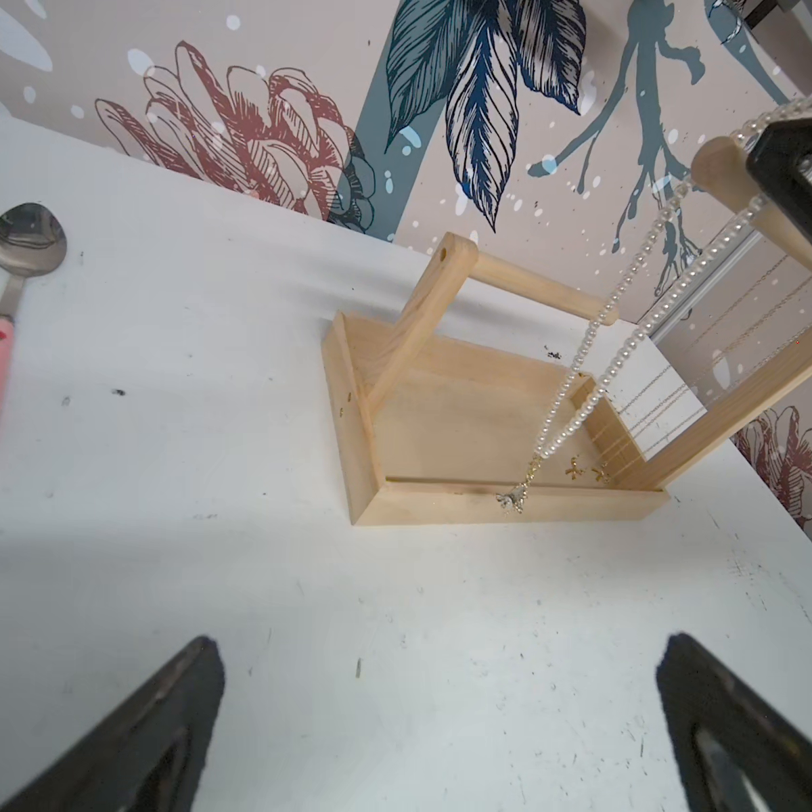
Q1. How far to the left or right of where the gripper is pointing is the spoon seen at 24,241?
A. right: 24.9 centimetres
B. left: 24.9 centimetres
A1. B

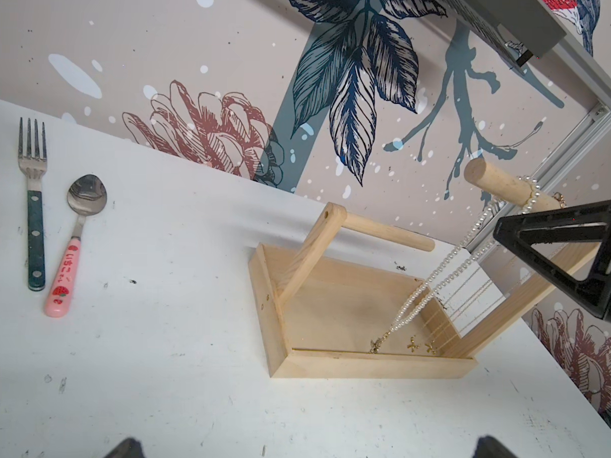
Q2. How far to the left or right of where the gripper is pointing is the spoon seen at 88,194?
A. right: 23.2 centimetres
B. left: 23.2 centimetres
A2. B

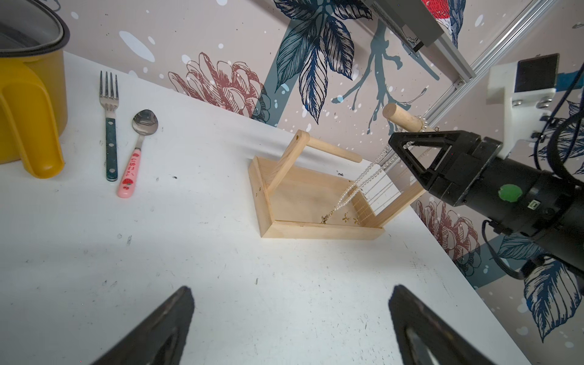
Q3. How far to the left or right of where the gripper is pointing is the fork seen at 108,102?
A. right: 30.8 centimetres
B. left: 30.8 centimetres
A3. B

